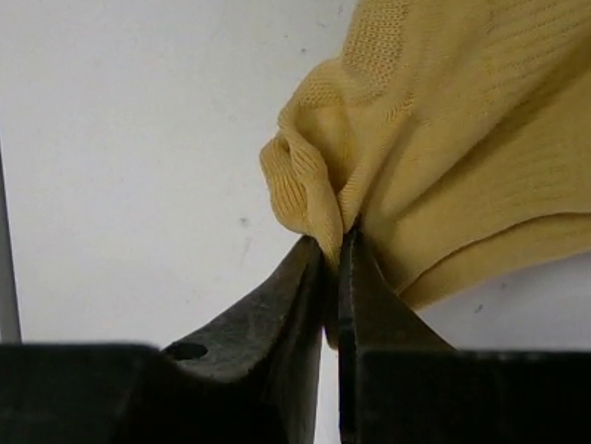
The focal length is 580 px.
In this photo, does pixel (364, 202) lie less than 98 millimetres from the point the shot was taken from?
nope
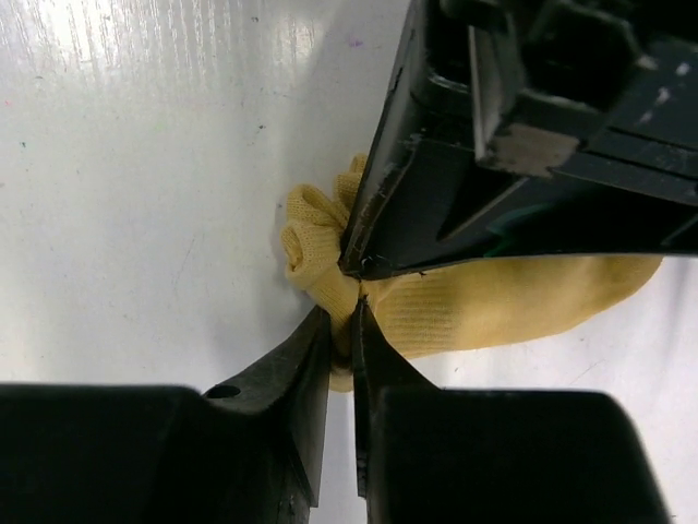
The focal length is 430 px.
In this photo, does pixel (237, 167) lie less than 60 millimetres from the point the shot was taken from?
nope
